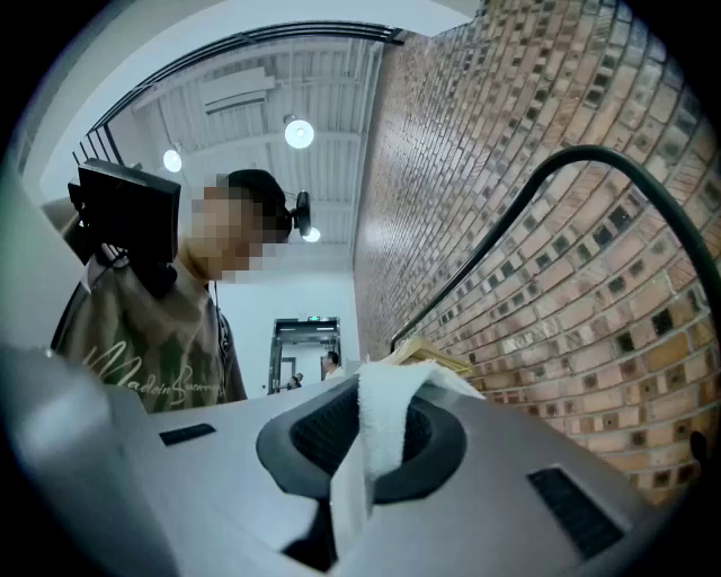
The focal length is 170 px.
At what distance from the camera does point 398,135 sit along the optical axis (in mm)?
1397

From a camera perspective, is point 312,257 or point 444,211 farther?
point 312,257

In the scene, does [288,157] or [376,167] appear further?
[288,157]

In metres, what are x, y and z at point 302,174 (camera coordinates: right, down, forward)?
(-1.646, -3.179, 4.013)

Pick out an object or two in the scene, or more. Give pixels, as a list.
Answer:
- white strip (376, 435)
- rail (530, 186)

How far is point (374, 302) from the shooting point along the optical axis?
105.67 inches

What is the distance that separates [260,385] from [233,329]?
1.92 metres

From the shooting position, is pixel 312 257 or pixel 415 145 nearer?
pixel 415 145

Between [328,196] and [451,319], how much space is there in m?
5.12

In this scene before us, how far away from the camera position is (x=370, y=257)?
298.3 centimetres

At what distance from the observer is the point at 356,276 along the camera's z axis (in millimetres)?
5024

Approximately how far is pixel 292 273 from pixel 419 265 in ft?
17.68

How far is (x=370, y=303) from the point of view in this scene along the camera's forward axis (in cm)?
303.3

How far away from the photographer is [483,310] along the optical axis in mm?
621

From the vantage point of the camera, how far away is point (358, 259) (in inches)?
177.75

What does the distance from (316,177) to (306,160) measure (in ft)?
1.77

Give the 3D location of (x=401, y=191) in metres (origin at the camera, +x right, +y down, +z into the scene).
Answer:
(0.368, -0.929, 1.449)

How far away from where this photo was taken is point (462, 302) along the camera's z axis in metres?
0.76
